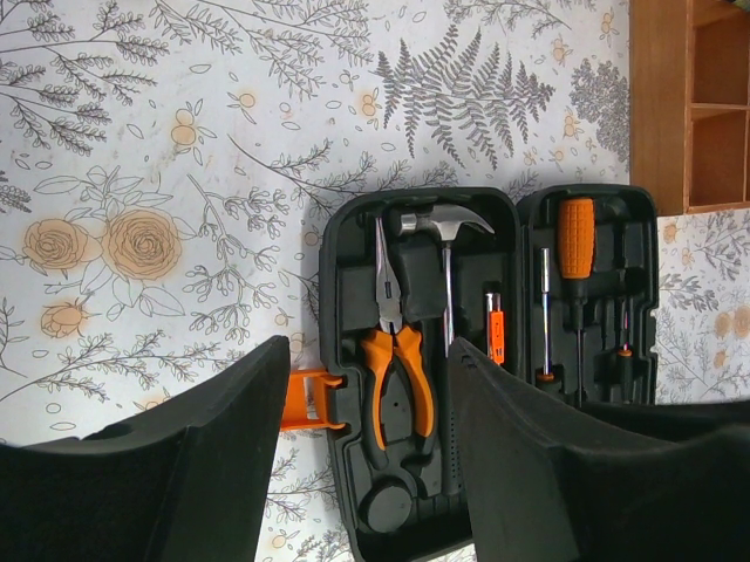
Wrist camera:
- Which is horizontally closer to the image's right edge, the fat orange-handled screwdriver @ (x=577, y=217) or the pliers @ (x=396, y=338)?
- the fat orange-handled screwdriver
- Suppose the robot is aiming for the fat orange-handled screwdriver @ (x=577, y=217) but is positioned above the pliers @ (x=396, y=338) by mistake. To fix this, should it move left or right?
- right
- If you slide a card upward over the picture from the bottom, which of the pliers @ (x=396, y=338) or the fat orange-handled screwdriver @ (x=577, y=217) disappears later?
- the fat orange-handled screwdriver
